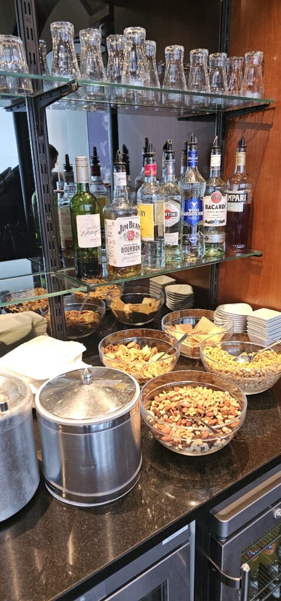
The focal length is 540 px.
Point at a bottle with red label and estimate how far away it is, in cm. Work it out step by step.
Location: (173, 210)
Opposite edges: (169, 139), (175, 264)
Size in pixels = √((175 − 169)² + (264 − 139)²) = 125 px
True size ≈ 33.3 cm
Depth = focal length × true size ÷ size in pixels = 540 × 33.3 ÷ 125 = 143.9 cm
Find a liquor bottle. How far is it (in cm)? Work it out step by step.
Location: (151, 215)
Opposite edges: (150, 142), (153, 268)
Size in pixels = √((153 − 150)² + (268 − 142)²) = 126 px
True size ≈ 31.9 cm
Depth = focal length × true size ÷ size in pixels = 540 × 31.9 ÷ 126 = 136.7 cm
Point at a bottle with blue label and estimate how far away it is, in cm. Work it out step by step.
Location: (193, 206)
Opposite edges: (192, 134), (193, 261)
Size in pixels = √((193 − 192)² + (261 − 134)²) = 127 px
True size ≈ 35.5 cm
Depth = focal length × true size ÷ size in pixels = 540 × 35.5 ÷ 127 = 150.9 cm
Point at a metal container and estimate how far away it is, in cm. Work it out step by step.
Location: (90, 434)
Opposite edges: (88, 505), (91, 367)
Size in pixels = √((91 − 88)² + (505 − 367)²) = 138 px
True size ≈ 26.1 cm
Depth = focal length × true size ÷ size in pixels = 540 × 26.1 ÷ 138 = 102.1 cm
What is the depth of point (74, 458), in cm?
100.0
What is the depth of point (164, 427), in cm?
113.6
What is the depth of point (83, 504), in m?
1.04
